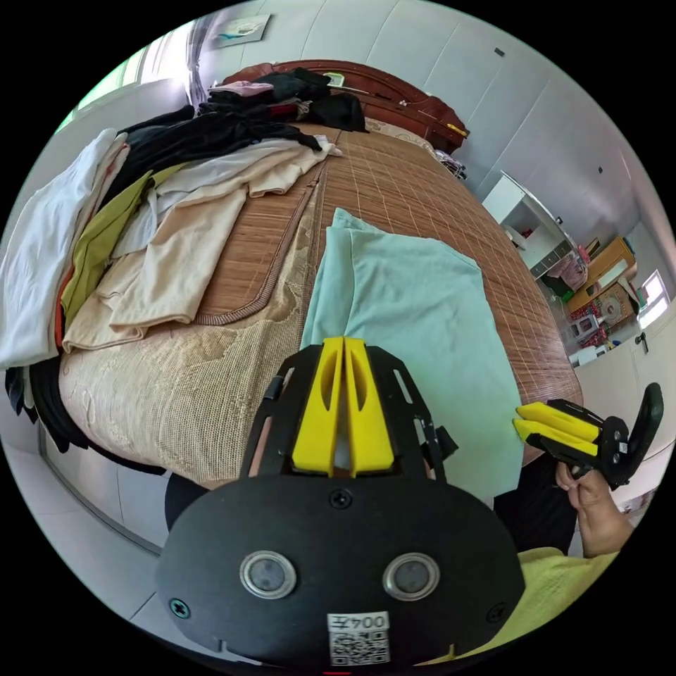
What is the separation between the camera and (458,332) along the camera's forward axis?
1.056ft

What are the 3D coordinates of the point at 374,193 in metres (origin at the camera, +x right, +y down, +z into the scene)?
(0.109, -0.480, 0.521)

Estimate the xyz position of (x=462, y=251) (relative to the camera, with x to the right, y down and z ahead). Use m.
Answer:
(0.379, -0.289, 0.507)

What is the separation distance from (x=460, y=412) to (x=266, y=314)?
0.302 meters

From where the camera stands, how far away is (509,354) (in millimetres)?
359

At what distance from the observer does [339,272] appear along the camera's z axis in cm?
29.9

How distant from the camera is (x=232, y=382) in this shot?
191 millimetres

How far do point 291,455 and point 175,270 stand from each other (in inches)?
13.62

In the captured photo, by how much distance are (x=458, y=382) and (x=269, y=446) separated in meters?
0.284

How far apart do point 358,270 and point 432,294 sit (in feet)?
0.489

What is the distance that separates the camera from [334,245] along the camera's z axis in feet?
1.098

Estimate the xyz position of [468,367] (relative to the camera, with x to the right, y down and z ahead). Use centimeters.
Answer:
(20.9, 3.6, 28.4)

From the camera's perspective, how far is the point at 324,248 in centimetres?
35.2

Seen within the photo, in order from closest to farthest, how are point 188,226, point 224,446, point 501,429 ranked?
point 224,446, point 501,429, point 188,226

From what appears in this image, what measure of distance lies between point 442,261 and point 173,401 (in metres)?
0.551

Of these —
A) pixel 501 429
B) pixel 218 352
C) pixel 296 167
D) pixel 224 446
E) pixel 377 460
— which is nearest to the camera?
pixel 377 460

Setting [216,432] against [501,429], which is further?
[501,429]

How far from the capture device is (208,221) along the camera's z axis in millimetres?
306

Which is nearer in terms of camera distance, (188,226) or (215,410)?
(215,410)

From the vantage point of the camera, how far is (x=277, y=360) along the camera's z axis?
0.739 ft

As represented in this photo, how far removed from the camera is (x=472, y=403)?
25.0 centimetres

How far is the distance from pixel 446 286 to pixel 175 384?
483 millimetres

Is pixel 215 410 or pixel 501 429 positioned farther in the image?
pixel 501 429
